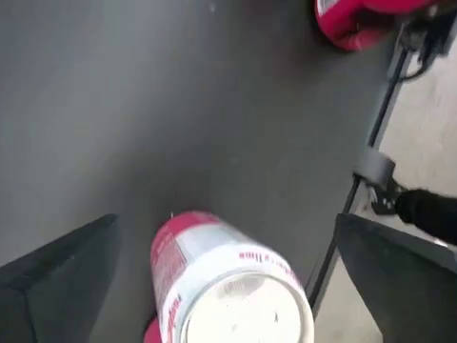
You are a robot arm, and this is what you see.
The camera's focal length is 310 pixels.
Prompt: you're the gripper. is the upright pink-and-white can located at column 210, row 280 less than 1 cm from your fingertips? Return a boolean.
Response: False

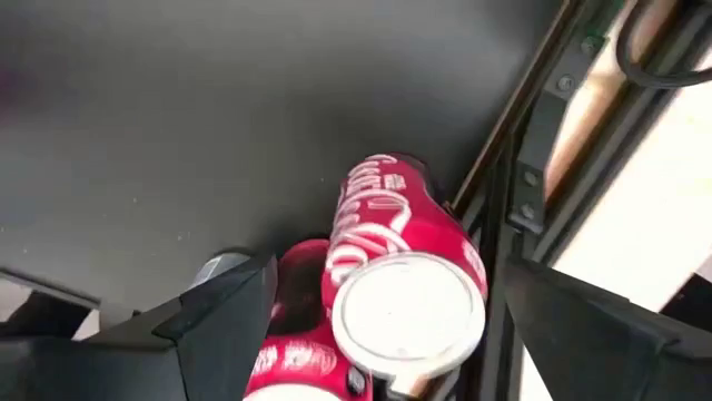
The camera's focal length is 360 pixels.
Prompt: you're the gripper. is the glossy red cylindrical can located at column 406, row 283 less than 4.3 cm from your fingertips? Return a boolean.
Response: True

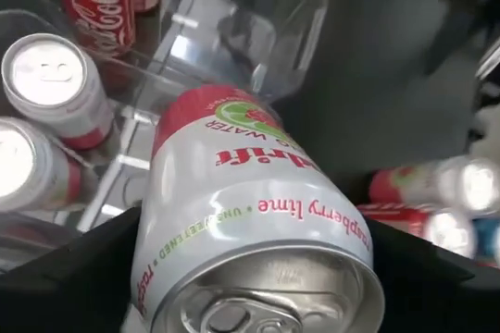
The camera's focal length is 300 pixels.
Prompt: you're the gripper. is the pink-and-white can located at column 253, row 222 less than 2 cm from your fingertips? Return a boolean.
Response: False

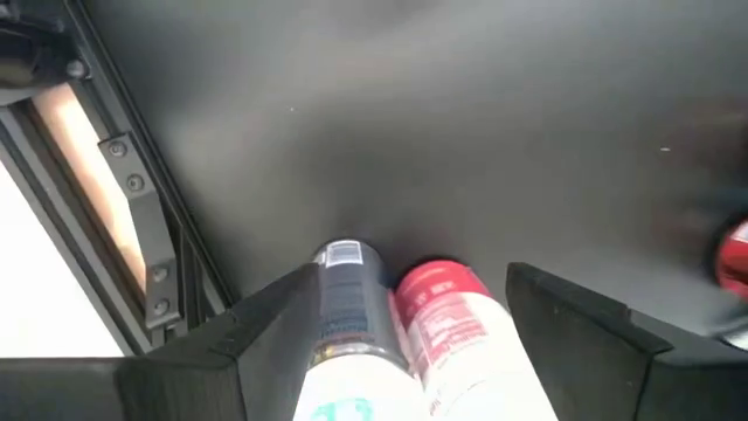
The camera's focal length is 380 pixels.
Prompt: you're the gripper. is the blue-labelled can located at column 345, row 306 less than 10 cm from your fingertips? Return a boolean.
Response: True

